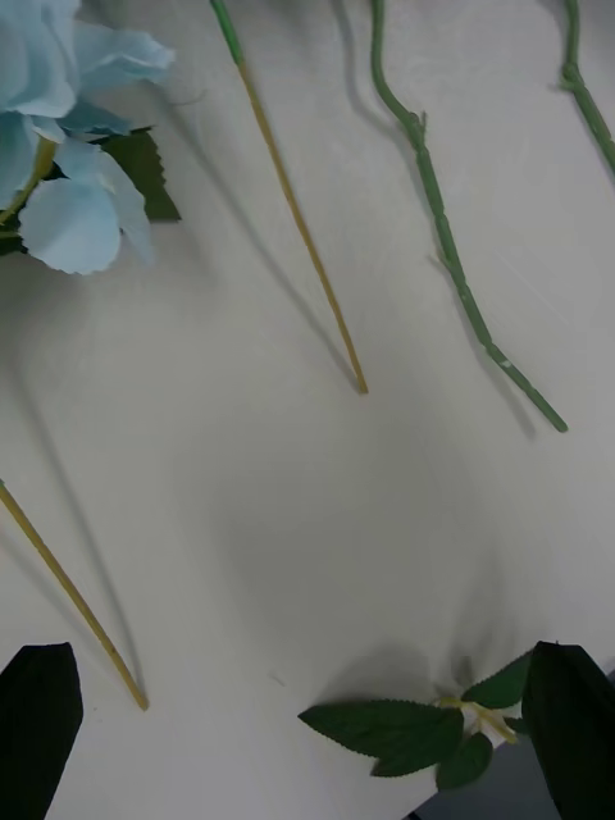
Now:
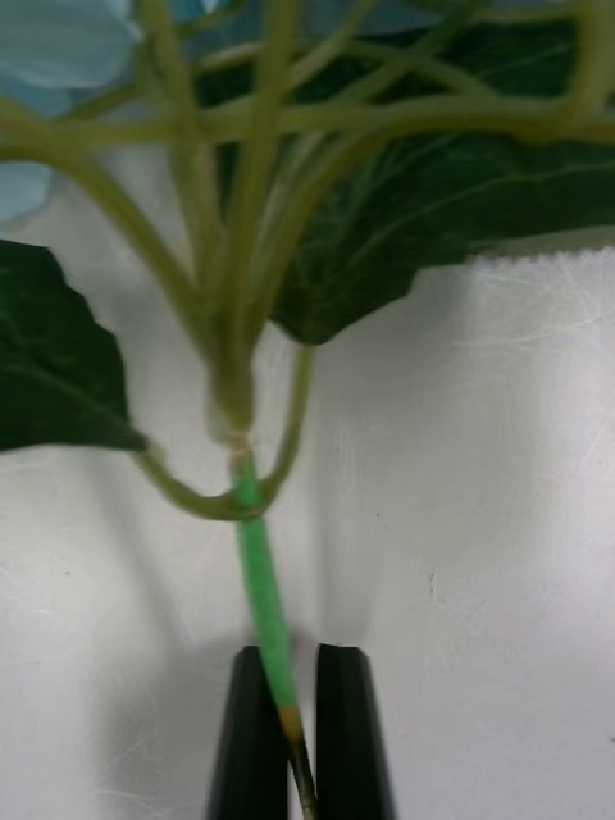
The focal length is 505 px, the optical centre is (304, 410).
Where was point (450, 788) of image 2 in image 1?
[199, 536]
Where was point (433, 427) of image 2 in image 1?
[95, 337]
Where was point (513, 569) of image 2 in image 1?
[177, 401]
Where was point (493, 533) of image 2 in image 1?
[156, 384]
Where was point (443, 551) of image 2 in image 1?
[131, 401]
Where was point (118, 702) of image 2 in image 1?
out of view
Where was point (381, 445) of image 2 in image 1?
[69, 354]
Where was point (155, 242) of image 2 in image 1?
out of view
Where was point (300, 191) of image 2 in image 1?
out of view
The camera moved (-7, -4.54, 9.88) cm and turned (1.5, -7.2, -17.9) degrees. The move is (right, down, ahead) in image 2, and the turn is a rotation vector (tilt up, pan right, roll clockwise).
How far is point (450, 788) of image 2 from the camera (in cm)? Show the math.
Same point in image 1: (199, 536)
Lens distortion: too large to triangulate
Estimated depth ≈ 12.3 cm
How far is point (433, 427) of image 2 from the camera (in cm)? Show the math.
Same point in image 1: (95, 337)
Lens distortion: small
With the camera's turn undone = (95, 337) rotated by (-1.5, 7.2, 17.9) degrees = (194, 304)
Parallax in x = 194 - 433 = -239 px
Pixels from centre = 194 - 304 = -110 px
Depth = (focal length * move right - pixels from centre * move ahead) / parallax = (505 * (-7) - (-110) * 9.88) / (-239) = (-3535 - (-1086.8)) / (-239) = -2448.2 / (-239) = 10.2 cm
